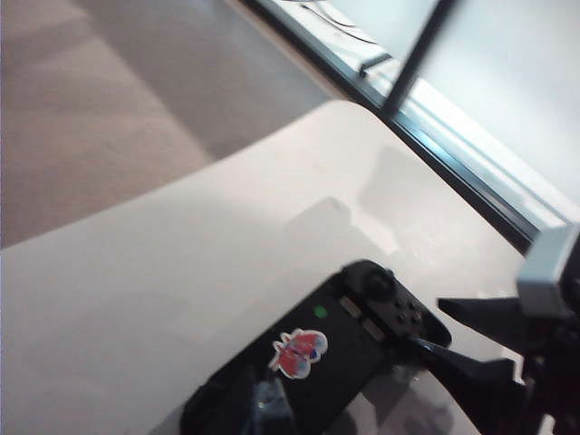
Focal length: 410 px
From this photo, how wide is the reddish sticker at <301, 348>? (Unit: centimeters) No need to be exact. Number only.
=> 3
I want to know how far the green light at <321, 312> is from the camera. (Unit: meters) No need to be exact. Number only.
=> 0.34
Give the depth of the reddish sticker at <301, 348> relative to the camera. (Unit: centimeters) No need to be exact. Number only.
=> 32
